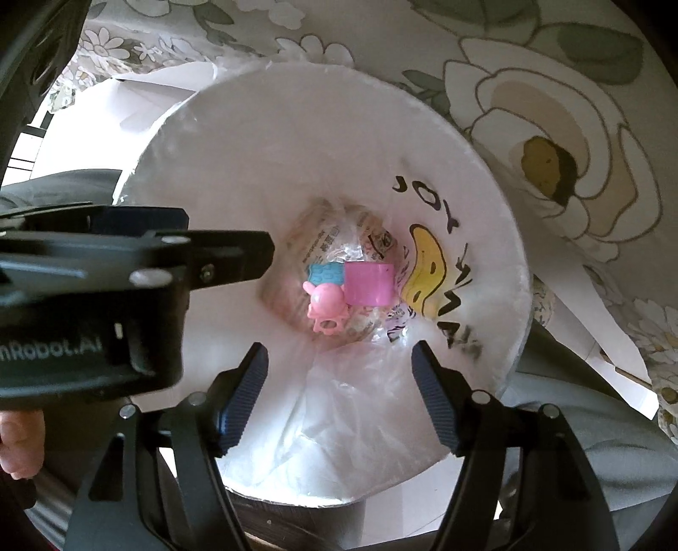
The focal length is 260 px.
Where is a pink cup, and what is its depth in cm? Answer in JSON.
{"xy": [368, 282], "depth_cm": 32.4}
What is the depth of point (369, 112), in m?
0.111
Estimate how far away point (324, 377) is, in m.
0.223
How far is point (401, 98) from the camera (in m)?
0.089
